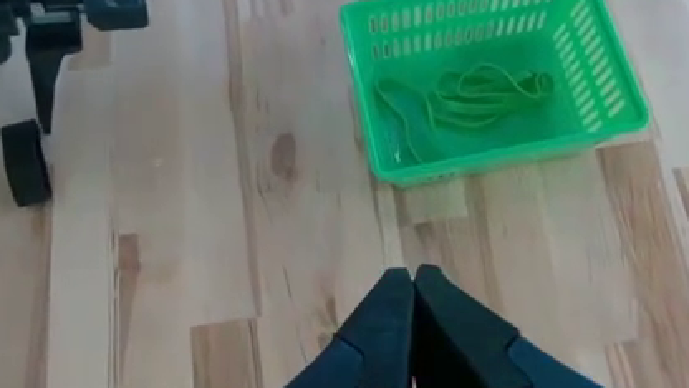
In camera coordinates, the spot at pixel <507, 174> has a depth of 0.336 m.
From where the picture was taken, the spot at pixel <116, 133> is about 0.369 m away.
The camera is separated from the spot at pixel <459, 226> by 0.329 m.
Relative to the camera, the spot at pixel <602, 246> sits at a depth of 0.317 m.
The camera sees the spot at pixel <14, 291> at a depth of 0.342 m.
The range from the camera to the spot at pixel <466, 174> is 0.327 m.
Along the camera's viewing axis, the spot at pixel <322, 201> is 0.342 m out.
